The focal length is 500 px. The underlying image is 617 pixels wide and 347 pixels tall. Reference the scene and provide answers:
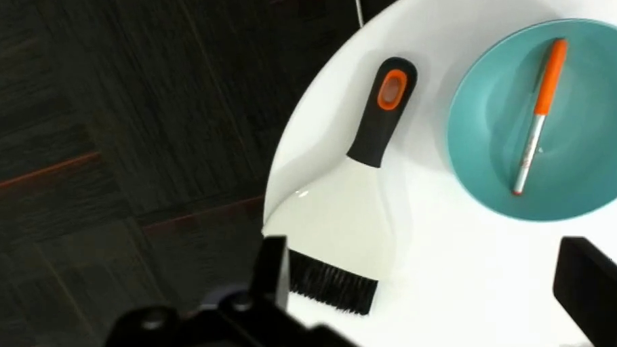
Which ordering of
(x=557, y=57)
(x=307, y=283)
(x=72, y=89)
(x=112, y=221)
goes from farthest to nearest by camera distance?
1. (x=112, y=221)
2. (x=72, y=89)
3. (x=307, y=283)
4. (x=557, y=57)

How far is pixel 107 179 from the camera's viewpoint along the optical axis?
4.743 feet

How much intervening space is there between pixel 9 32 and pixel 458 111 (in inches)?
51.76

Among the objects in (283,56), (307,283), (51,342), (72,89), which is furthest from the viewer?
(51,342)

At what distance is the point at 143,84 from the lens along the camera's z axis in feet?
4.321

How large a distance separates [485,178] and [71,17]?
1190mm

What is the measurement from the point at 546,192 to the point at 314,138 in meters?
0.227

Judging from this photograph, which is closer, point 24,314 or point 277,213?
point 277,213

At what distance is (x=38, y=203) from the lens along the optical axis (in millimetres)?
1521

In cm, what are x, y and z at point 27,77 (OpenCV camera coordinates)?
(-74.6, -25.4, 137.0)

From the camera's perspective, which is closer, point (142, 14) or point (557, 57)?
point (557, 57)

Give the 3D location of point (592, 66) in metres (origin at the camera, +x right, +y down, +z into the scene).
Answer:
(0.245, -0.093, 0.426)

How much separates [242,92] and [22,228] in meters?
0.859

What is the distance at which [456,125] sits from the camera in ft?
1.393

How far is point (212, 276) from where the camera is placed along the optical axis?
4.940 ft

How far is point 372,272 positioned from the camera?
530 millimetres

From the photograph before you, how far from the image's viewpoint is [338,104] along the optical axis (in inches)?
19.34

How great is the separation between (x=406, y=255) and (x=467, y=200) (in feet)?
0.293

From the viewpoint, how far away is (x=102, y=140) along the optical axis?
1.401 metres

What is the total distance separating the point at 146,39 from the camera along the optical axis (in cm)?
127.1

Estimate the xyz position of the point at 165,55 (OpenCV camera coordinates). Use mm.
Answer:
(-356, -295, 1276)

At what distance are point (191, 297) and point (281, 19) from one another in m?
0.882

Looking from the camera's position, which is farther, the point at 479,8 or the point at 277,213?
the point at 277,213
